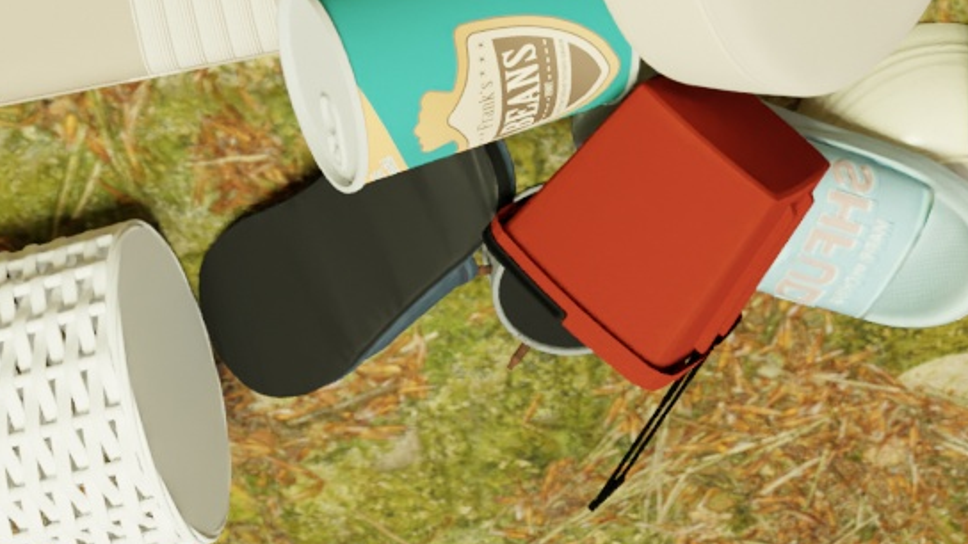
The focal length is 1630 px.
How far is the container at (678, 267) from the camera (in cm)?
82.4
